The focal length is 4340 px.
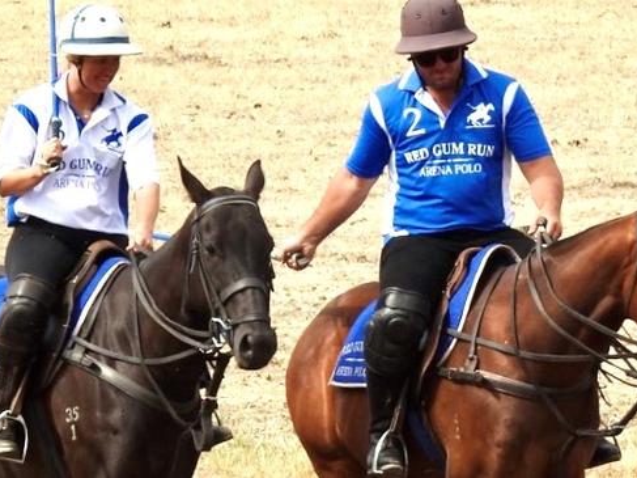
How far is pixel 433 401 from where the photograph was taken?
67.9ft

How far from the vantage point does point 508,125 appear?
20919mm

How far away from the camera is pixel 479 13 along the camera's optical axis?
65.9 metres

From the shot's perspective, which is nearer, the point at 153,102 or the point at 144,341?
the point at 144,341

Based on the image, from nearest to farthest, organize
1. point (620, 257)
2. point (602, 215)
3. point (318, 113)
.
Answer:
point (620, 257) < point (602, 215) < point (318, 113)

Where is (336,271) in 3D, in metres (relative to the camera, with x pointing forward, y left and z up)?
(44.75, -0.19, -0.34)

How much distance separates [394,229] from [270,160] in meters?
32.9

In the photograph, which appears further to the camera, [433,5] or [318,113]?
[318,113]

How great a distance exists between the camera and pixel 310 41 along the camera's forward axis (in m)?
63.9

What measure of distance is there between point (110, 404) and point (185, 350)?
0.49 m

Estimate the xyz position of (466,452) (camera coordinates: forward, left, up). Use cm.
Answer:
(2020, -69, -99)

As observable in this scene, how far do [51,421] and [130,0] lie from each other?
48.1m

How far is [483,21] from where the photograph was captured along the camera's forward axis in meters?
65.3

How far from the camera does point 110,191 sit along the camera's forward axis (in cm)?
2094

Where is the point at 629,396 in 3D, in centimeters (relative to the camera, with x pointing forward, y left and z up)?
(3443, -247, -125)

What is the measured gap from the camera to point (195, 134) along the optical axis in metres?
56.6

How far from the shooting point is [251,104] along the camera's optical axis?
58972 mm

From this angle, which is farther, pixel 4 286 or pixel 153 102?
pixel 153 102

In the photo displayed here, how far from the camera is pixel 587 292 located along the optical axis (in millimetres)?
19762

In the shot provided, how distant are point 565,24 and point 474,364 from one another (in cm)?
4533

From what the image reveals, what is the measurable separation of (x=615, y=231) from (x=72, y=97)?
281cm

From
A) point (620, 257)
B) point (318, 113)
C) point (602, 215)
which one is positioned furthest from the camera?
point (318, 113)

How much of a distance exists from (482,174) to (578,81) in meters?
39.5
